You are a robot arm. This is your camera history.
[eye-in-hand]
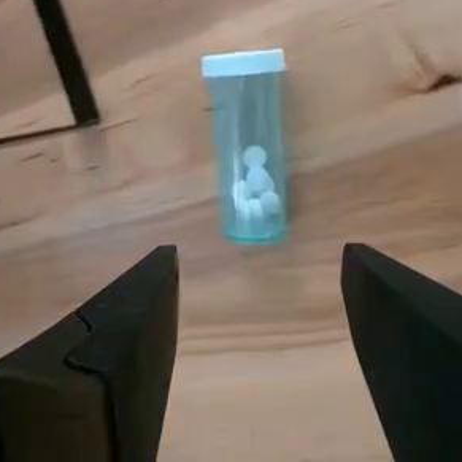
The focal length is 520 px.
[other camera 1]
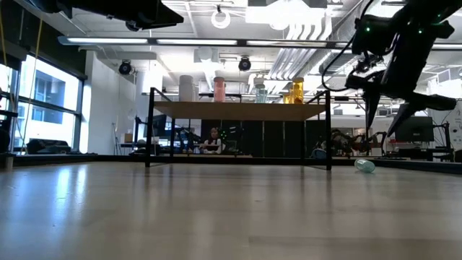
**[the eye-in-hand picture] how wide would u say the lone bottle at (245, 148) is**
About 2.4 centimetres

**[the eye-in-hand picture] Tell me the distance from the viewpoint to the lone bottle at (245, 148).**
About 18.0 centimetres

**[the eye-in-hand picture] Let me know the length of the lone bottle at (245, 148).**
About 6.6 centimetres

